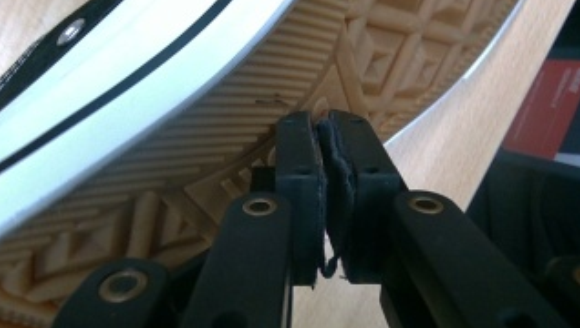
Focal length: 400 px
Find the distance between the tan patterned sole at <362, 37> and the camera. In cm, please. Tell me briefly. From the lens, the tan patterned sole at <362, 37> is about 10 cm away.
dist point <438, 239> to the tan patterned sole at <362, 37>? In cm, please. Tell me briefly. The real-world distance between point <438, 239> and the tan patterned sole at <362, 37> is approximately 6 cm.
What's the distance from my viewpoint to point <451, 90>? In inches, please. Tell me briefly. Relative to the camera, point <451, 90> sits at a depth of 6 in.
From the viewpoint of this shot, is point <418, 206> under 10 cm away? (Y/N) Y
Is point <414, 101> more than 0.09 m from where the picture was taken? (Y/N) Y
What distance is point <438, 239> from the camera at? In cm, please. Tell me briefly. The camera sees point <438, 239> at a depth of 7 cm.
